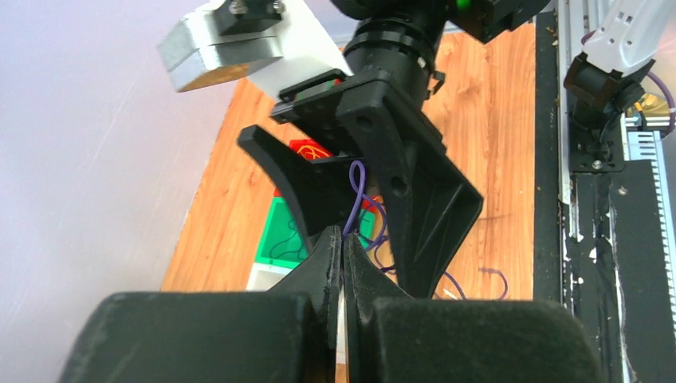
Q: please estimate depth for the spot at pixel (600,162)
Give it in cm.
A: 52.0
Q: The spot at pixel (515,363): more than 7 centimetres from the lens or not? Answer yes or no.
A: No
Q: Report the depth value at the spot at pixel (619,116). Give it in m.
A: 0.520
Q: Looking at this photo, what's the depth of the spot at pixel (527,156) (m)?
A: 0.574
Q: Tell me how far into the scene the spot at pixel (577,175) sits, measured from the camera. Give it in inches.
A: 21.1
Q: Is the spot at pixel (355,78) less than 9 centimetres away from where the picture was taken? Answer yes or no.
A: No
